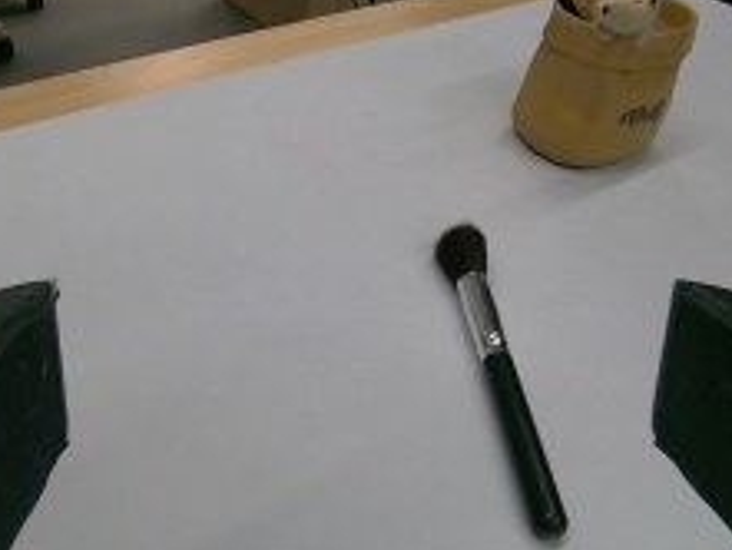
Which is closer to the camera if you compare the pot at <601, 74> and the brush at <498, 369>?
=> brush
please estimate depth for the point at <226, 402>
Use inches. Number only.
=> 11
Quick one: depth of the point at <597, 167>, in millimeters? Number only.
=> 421
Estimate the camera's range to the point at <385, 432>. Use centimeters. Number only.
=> 27
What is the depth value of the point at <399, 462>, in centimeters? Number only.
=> 26
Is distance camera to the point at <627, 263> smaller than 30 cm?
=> No
